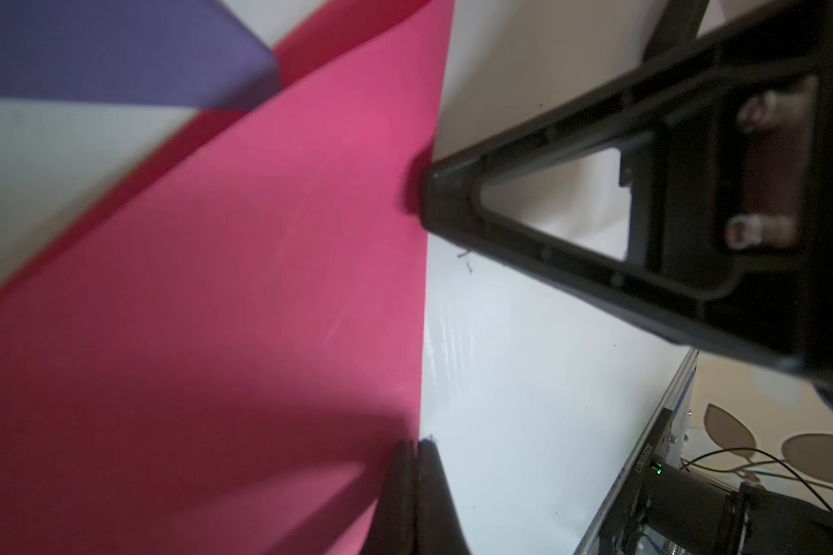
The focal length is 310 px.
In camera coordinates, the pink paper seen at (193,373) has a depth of 2.3 inches.
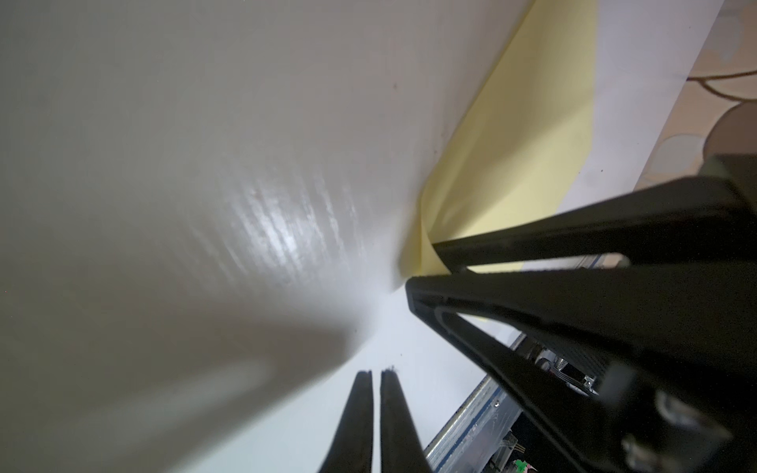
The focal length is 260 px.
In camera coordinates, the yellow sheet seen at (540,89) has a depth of 4.4 inches.
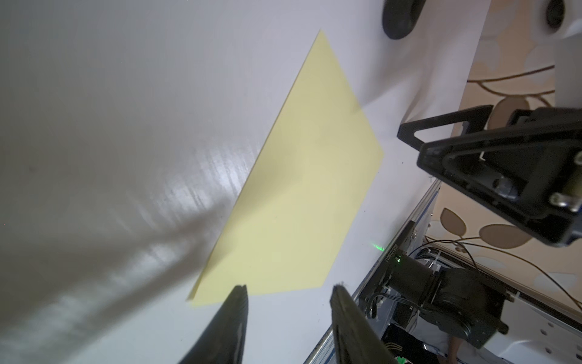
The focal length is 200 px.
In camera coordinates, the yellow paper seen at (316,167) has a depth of 5.4 inches.
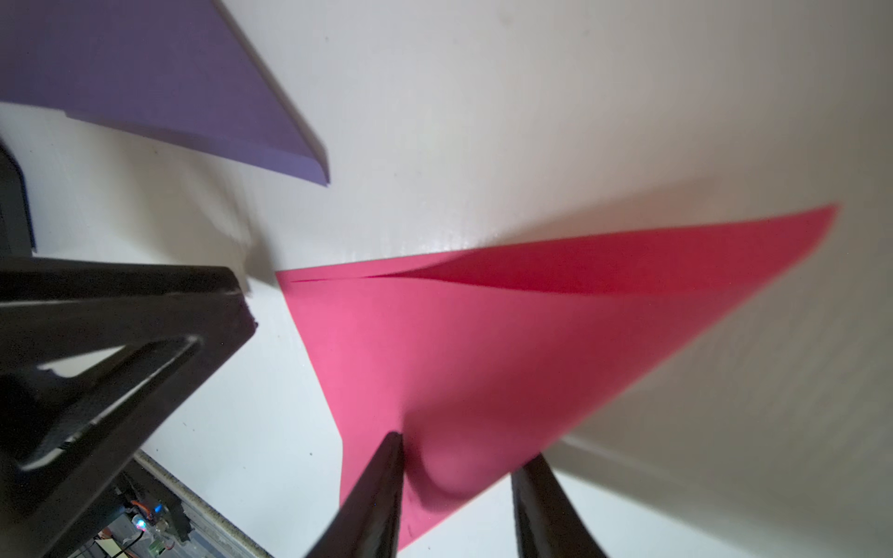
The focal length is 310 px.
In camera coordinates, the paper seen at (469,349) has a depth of 3.2 inches.
